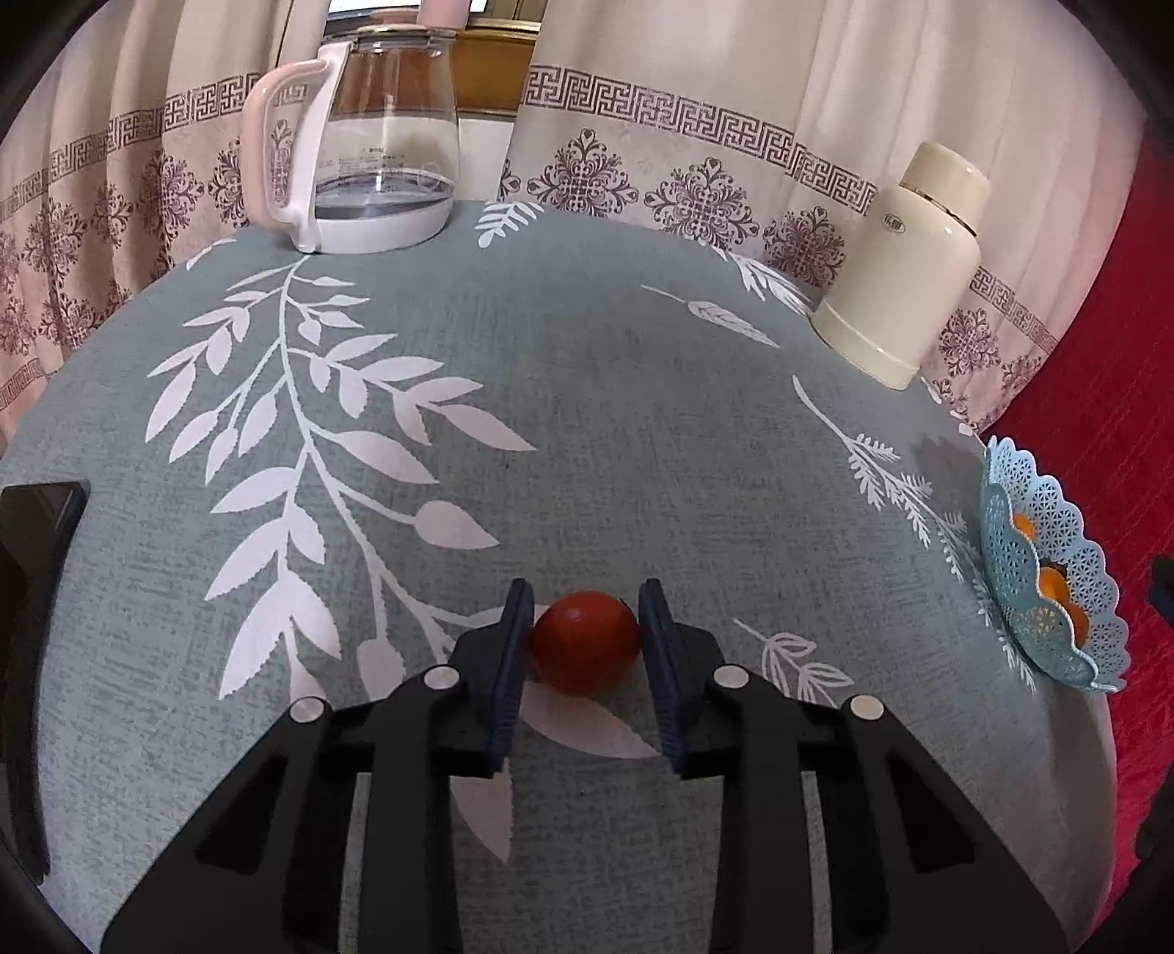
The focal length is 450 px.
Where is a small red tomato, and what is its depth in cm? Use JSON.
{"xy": [585, 643], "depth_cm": 10.7}
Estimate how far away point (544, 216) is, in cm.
39.8
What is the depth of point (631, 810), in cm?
9.8
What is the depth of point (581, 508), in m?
0.168
